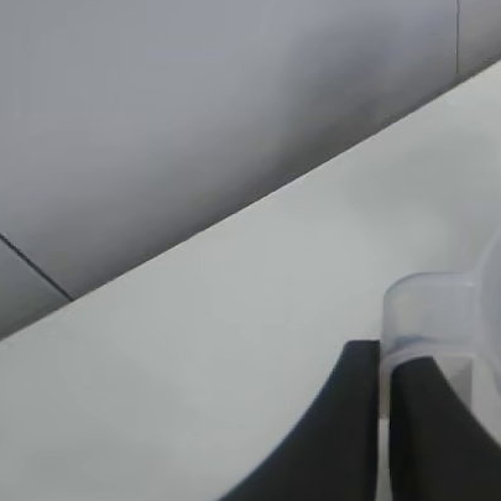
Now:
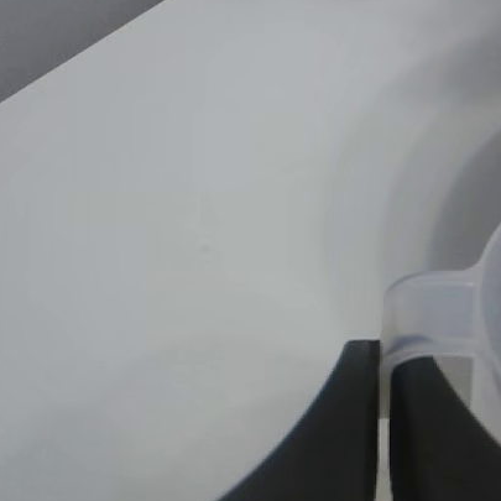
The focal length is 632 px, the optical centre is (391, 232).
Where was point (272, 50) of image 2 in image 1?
[309, 240]
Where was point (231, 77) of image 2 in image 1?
[273, 258]
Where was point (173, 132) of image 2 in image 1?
[220, 300]
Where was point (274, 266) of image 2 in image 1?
[263, 435]
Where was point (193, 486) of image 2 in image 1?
out of view
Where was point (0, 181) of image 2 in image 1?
[92, 313]
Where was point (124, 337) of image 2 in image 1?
[149, 467]
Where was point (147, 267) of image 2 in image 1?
[177, 413]
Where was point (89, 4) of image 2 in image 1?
[185, 166]
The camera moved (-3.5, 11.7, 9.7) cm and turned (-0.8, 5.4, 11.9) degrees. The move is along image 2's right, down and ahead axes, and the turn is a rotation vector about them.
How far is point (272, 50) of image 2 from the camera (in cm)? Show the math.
Same point in image 1: (309, 240)
Lens distortion: small
Corrected for the turn = (309, 240) rotated by (0.8, -5.4, -11.9) degrees = (251, 255)
Shift in y = 255 - 50 = 205 px
Pixels from centre = 255 - 232 = 23 px
Depth = (focal length · move down - pixels from centre · move ahead) / shift = (632 · 11.7 - 23 · 9.7) / 205 = (7394.4 - 223.1) / 205 = 7171.3 / 205 = 35.0 cm
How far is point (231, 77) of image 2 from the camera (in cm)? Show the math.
Same point in image 1: (273, 258)
Lens distortion: small
Corrected for the turn = (273, 258) rotated by (0.8, -5.4, -11.9) degrees = (218, 280)
Shift in y = 280 - 77 = 203 px
Pixels from centre = 280 - 232 = 48 px
Depth = (focal length · move down - pixels from centre · move ahead) / shift = (632 · 11.7 - 48 · 9.7) / 203 = (7394.4 - 465.6) / 203 = 6928.8 / 203 = 34.1 cm
